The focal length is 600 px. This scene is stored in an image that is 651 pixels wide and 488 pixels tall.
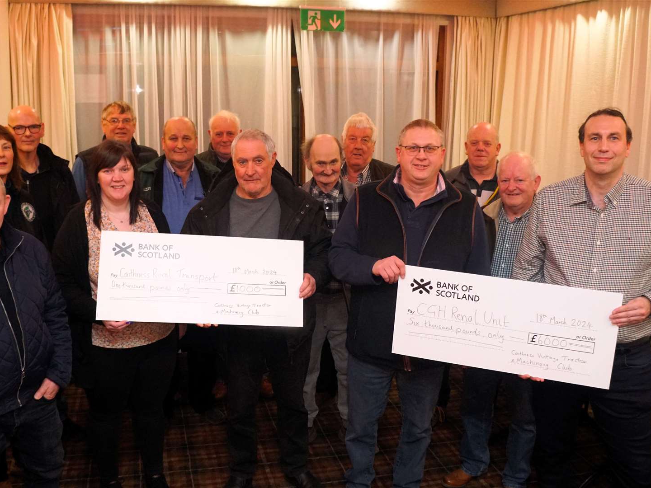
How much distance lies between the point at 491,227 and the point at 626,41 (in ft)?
8.14

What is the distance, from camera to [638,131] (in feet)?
15.0

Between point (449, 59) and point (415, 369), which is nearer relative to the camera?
point (415, 369)

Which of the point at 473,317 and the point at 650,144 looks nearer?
the point at 473,317

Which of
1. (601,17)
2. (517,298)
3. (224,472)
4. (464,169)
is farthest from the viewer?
(601,17)

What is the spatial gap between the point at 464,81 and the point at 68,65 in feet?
11.9

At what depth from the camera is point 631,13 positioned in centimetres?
461

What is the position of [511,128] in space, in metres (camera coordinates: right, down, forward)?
(1.75, -1.09, 5.82)

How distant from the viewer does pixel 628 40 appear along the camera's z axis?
15.2 feet

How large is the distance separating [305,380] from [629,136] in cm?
194

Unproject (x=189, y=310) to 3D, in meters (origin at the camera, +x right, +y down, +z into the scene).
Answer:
(-0.57, 0.28, 2.49)

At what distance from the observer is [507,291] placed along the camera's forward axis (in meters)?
2.40

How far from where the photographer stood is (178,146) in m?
3.45

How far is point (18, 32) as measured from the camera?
4911 millimetres

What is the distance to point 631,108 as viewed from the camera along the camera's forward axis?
15.0ft

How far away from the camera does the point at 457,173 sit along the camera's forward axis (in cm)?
391

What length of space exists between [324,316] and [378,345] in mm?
880

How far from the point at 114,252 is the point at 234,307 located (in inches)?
21.3

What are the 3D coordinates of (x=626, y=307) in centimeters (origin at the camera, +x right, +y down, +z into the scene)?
(110, 23, 228)

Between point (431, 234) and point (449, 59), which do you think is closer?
point (431, 234)

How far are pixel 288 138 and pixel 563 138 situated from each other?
2396 mm

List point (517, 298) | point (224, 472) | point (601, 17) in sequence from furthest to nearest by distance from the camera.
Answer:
point (601, 17) → point (224, 472) → point (517, 298)

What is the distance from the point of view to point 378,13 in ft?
18.6
